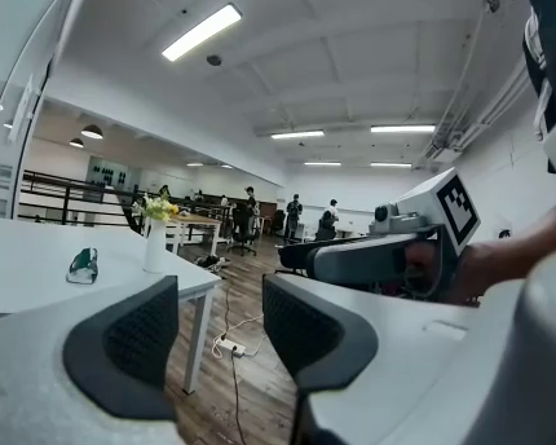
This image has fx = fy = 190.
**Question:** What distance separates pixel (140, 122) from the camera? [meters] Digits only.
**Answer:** 2.592

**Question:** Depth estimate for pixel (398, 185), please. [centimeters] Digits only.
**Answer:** 585.0

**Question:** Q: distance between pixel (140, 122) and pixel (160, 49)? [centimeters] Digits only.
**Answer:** 152.5

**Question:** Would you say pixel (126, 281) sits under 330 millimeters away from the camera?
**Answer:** No

